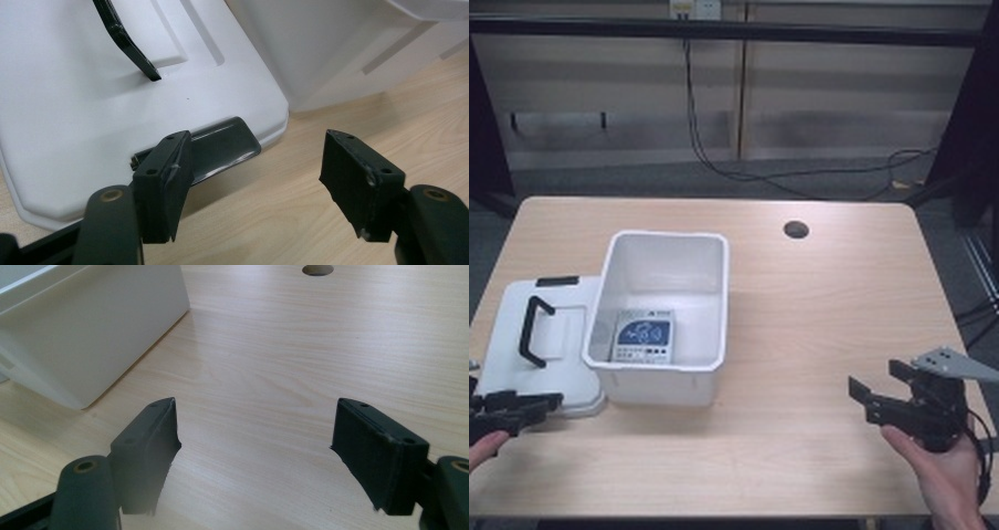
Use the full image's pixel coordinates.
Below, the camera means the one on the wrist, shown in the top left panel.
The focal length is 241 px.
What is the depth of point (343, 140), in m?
0.090
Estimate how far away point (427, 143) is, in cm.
26.6
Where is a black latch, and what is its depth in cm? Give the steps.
Position in the image: (221, 148)
Endpoints: (208, 127), (228, 168)
Apparent size = sqrt((228 - 208)^2 + (168 - 127)^2) = 46 px
Real size ≈ 2.8 cm
Depth = focal length * real size / apparent size = 241 * 2.8 / 46 = 14.7 cm
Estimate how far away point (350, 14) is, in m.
0.135
